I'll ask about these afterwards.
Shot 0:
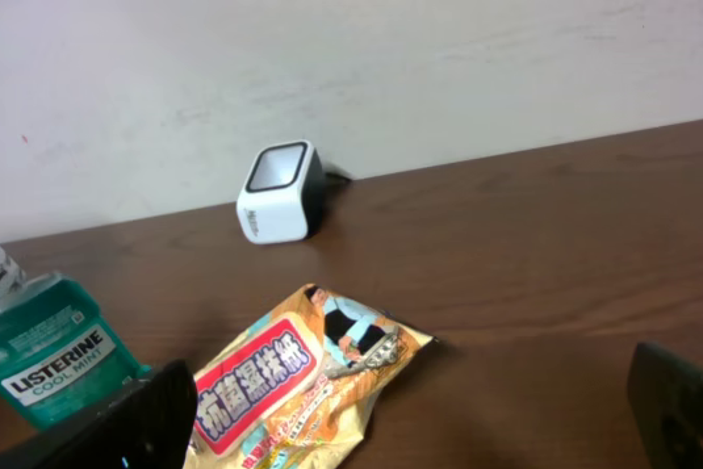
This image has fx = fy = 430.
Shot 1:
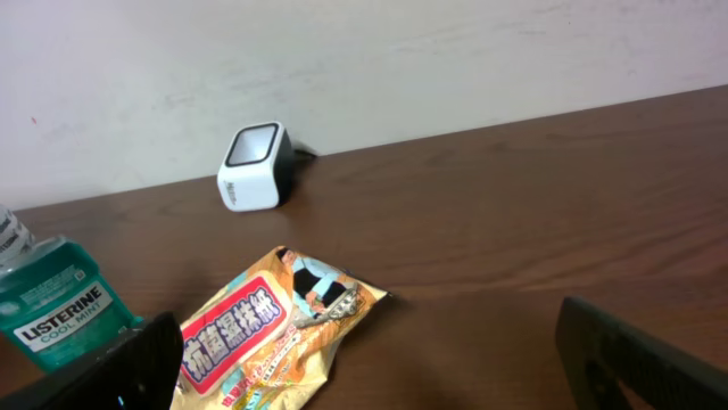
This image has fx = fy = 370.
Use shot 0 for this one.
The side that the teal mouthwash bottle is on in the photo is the left.
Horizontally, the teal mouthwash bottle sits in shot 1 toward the left.
